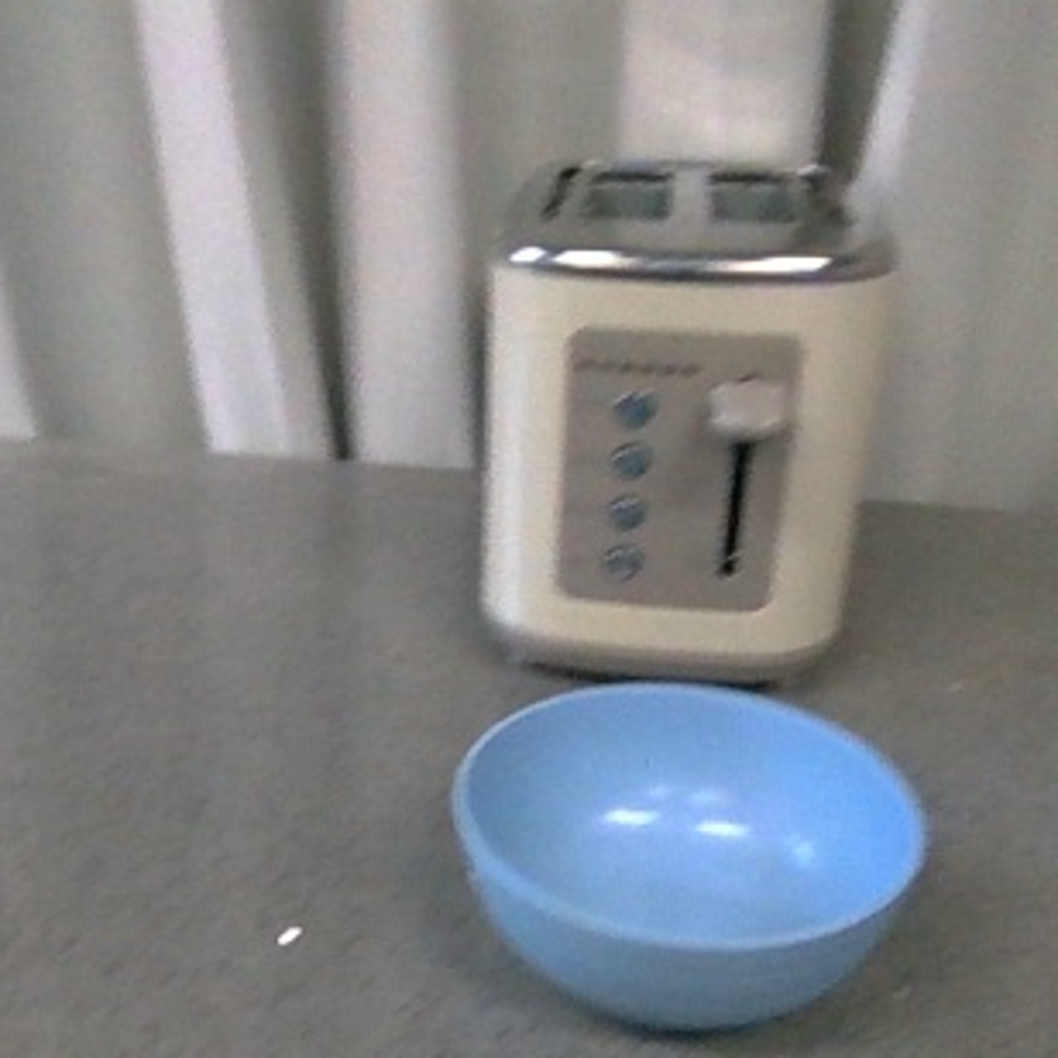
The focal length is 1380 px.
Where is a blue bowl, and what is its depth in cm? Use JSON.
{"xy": [695, 857], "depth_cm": 45.9}
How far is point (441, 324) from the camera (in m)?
0.791
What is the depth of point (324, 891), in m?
0.469
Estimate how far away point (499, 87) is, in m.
0.728
